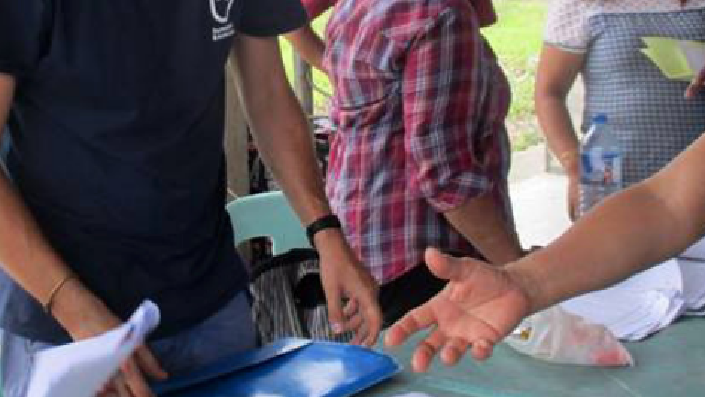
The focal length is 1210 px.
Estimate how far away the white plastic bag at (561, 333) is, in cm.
190.6
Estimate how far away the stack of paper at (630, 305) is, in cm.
214.6
